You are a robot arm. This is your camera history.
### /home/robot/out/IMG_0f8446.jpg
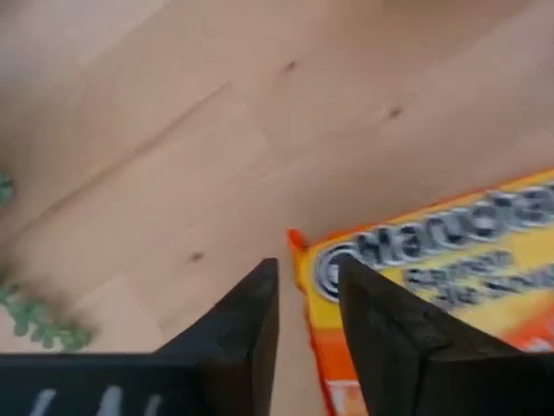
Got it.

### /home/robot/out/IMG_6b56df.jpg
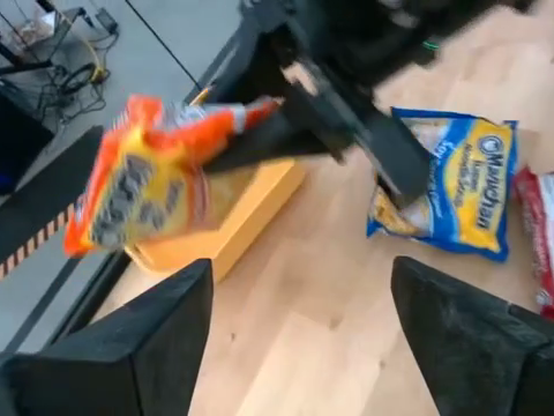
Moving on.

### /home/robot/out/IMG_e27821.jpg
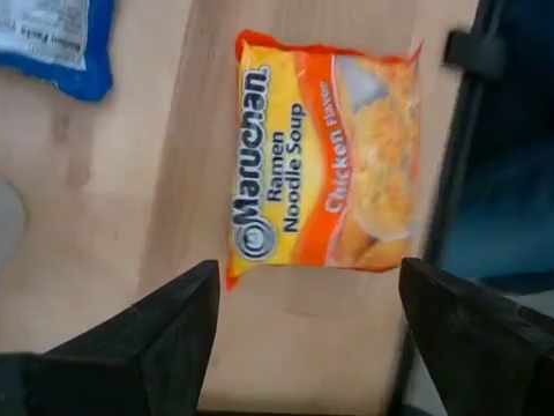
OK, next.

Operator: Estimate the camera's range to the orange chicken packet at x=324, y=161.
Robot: 20.1 cm.
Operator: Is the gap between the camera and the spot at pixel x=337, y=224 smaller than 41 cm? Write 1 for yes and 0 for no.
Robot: 1
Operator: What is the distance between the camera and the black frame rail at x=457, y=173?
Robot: 26.9 cm.
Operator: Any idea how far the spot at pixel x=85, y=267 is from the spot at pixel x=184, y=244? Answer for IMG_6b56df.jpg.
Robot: 146.1 cm.
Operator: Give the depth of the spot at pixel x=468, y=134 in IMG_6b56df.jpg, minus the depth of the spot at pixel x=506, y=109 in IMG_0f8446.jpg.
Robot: 18.6 cm.
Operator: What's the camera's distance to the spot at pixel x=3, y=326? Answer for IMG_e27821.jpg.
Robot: 20.1 cm.
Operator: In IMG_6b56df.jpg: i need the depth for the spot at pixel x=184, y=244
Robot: 37.9 cm.
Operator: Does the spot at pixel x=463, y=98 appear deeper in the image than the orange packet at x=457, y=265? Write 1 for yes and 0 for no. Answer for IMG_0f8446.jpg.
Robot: 1
